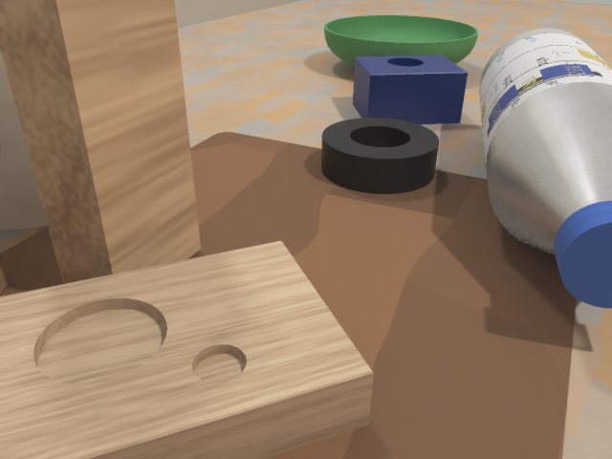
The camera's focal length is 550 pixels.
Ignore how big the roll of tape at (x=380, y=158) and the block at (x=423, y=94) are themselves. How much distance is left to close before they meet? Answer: Approximately 4.0 centimeters.
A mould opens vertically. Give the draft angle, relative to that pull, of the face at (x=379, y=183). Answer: Approximately 0°.
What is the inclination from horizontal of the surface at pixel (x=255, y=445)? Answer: Approximately 90°.
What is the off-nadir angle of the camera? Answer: Approximately 60°.
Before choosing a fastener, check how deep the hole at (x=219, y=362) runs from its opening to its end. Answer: Approximately 0.3 centimeters.
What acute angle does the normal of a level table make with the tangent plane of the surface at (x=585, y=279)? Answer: Approximately 0°.
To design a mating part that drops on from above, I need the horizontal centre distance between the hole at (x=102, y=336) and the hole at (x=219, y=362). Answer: Approximately 3.5 centimeters.
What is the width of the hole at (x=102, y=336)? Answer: Approximately 3.5 centimeters.
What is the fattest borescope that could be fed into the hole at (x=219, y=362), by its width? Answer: Approximately 1.4 centimeters.
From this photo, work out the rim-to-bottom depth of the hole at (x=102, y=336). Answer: Approximately 0.4 centimeters.
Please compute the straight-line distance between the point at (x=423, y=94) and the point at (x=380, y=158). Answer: Approximately 11.3 centimeters.
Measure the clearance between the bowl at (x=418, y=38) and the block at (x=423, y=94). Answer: Approximately 3.4 centimeters.
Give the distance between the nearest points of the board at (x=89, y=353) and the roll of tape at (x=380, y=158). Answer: Approximately 8.7 centimeters.
